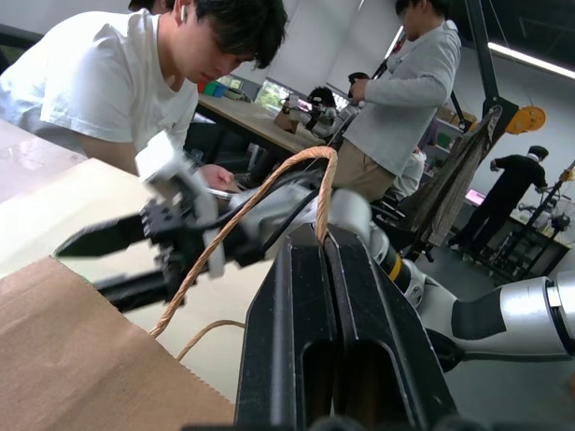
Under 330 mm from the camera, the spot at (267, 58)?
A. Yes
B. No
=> B.
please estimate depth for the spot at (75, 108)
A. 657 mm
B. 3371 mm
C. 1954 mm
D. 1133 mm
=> A.
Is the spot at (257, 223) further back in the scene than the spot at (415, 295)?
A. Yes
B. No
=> B.
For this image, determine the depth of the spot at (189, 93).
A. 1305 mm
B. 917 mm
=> B.
